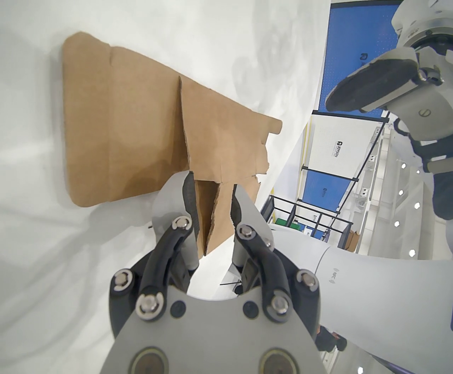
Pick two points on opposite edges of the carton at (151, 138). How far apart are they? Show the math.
Physical span ≈ 8.8 cm
Edge pixels: (127, 197), (179, 73)
Span in pixels = sqrt((179 - 127)^2 + (197 - 73)^2) = 134 px
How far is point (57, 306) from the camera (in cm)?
8.8
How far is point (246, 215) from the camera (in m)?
0.102
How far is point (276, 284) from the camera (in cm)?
6.3
